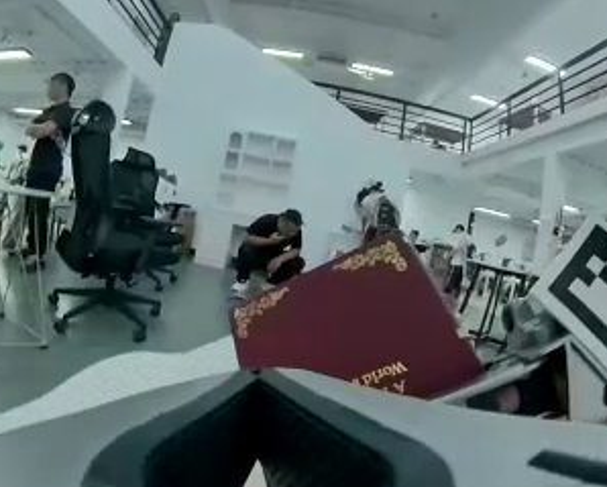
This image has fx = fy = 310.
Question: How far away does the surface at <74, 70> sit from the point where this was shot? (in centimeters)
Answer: 350.6 cm

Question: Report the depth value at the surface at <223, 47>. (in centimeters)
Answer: 414.0 cm

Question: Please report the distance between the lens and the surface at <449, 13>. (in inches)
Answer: 212.8 in

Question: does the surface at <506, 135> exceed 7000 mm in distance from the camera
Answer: no

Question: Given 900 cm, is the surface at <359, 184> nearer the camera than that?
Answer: yes

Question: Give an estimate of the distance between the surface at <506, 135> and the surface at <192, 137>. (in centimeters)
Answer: 565.4 cm

